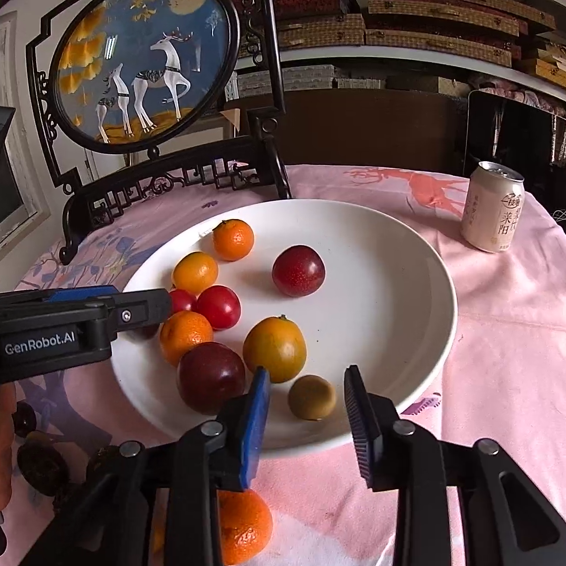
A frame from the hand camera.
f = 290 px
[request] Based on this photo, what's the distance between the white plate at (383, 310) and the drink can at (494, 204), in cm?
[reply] 16.6 cm
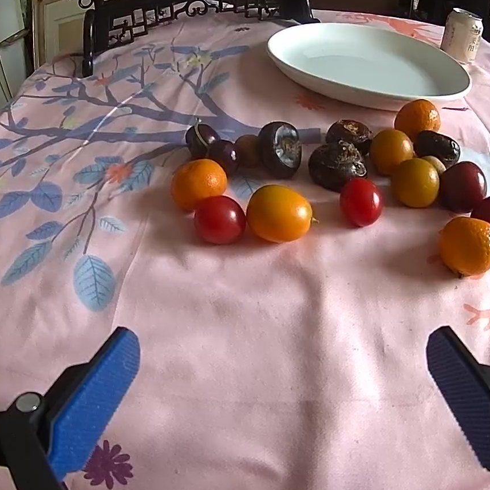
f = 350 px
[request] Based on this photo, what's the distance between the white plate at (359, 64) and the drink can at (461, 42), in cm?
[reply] 21.9 cm
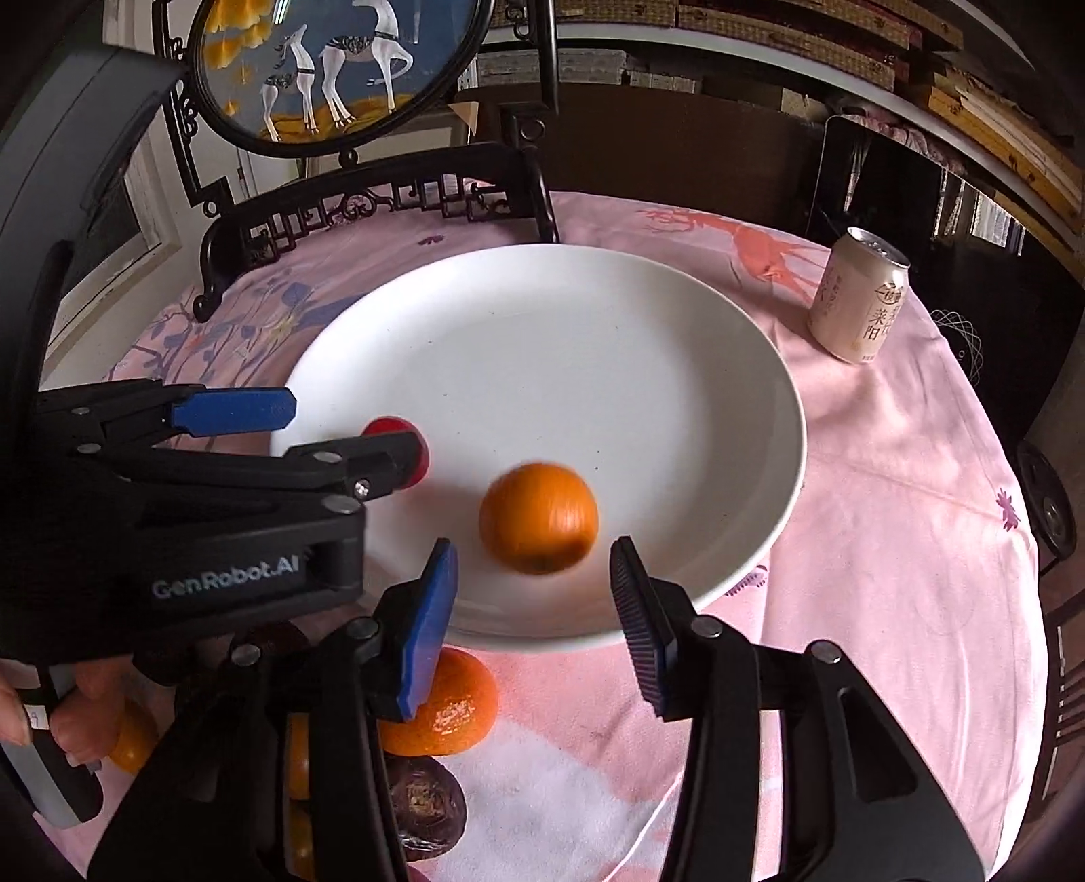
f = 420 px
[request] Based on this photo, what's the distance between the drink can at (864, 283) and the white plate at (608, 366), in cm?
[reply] 18.7 cm
